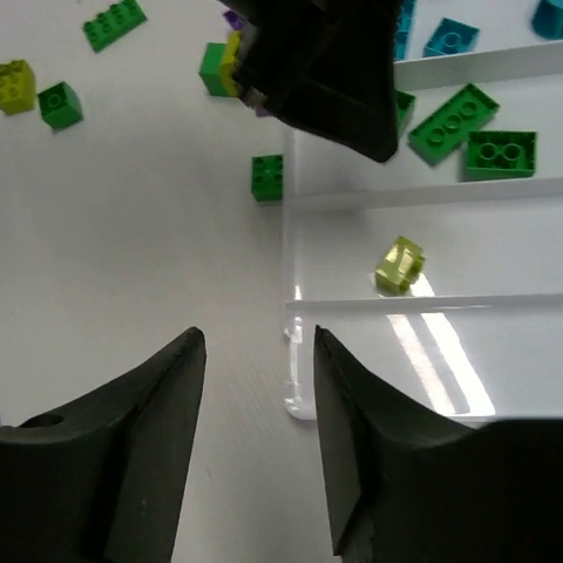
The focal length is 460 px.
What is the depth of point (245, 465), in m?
0.338
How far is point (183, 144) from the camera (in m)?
0.418
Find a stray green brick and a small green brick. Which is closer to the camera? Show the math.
Stray green brick: at (467, 112), depth ~ 35.6 cm
Small green brick: at (58, 102), depth ~ 44.3 cm
Comparison: 35.6 < 44.3
Closer: stray green brick
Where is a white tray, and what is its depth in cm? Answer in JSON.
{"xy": [527, 319], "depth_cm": 31.9}
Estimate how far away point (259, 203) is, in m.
0.387
